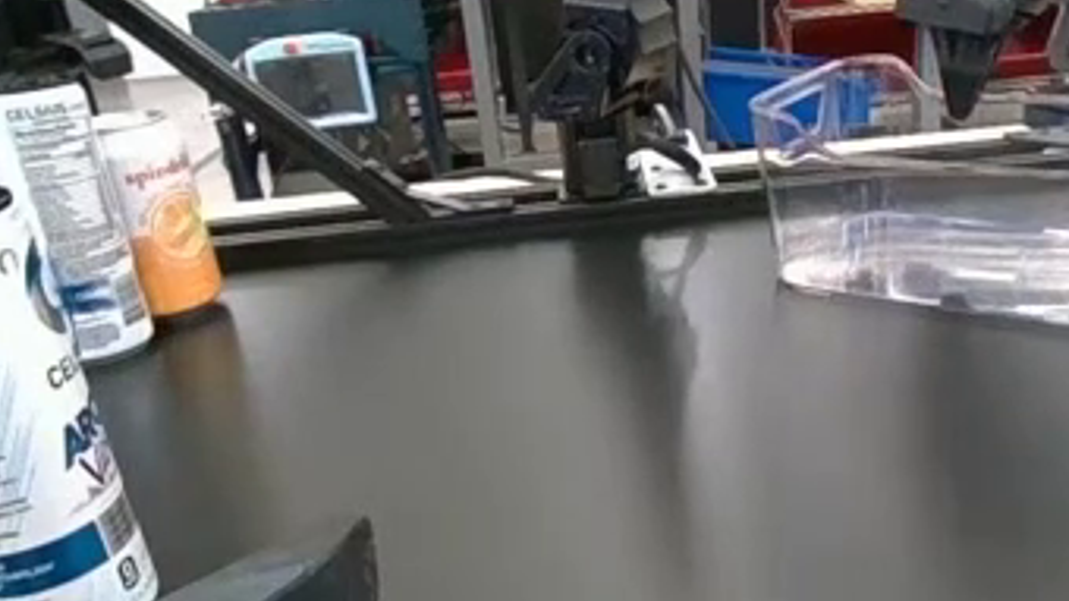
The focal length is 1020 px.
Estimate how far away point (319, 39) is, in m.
2.607
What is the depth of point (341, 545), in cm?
9.6
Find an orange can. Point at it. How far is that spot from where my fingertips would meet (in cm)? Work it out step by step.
Where the fingertips would meet: at (743, 545), depth ≈ 10.9 cm
Orange can: at (149, 168), depth ≈ 61.4 cm
Forward = object depth - fingertip depth = 61.4 - 10.9 = 50.5 cm
Right of the fingertips ≈ -31.2 cm
Down from the fingertips ≈ -14.2 cm
Straight-line distance = sqrt(forward^2 + right^2 + down^2) = sqrt(50.5^2 + (-31.2)^2 + (-14.2)^2) = 61.0 cm
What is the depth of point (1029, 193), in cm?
53.6
